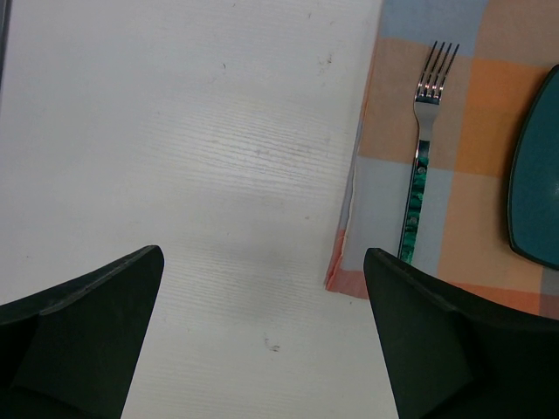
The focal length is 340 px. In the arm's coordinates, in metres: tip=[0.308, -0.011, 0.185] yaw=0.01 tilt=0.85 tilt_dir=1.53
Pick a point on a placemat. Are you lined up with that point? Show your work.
Placemat: at (454, 96)
Going straight down, the gripper lands at: (261, 226)
Offset right in the picture ≈ 0.178 m
Offset up in the picture ≈ 0.121 m
Picture right, in the arm's axes = (cos(yaw), sin(yaw)) = (cos(0.01), sin(0.01)) = (1.000, 0.010)
Picture up, in the arm's axes = (-sin(yaw), cos(yaw)) = (-0.010, 1.000)
Move = offset right × picture right + offset up × picture up = 0.178 × (1.000, 0.010) + 0.121 × (-0.010, 1.000) = (0.177, 0.123) m
Goal = tip + move = (0.308, -0.011) + (0.177, 0.123) = (0.485, 0.112) m
Length of the move = √(0.177² + 0.123²) = 0.216 m
Lined up (within 0.02 m)? 0.216 ≥ 0.02, so no
